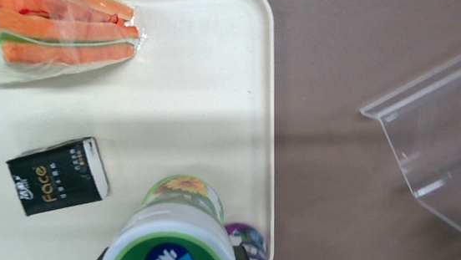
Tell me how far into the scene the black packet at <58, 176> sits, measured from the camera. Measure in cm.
26.9 centimetres.

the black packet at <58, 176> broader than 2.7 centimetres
Yes

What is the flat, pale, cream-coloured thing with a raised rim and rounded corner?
It is a tray.

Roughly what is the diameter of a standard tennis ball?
About 6.7 centimetres

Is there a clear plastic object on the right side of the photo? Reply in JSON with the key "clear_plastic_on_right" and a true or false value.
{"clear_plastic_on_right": true}

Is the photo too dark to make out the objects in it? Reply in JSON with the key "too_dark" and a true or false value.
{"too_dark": false}

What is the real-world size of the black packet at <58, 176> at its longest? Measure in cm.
Roughly 7.4 centimetres.

